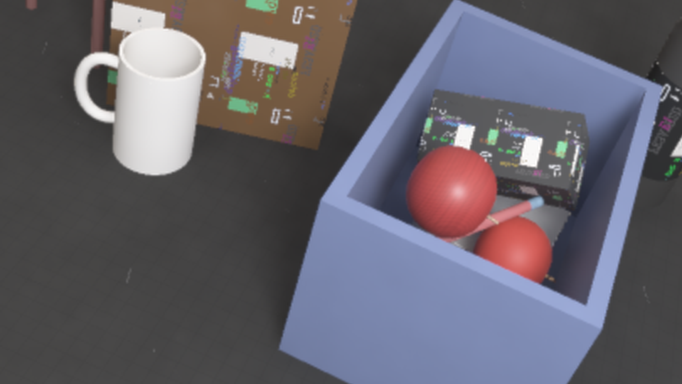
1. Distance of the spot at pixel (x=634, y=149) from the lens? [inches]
29.3
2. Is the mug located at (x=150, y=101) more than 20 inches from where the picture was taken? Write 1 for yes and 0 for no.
1
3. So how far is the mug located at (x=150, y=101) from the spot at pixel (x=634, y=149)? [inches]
15.6
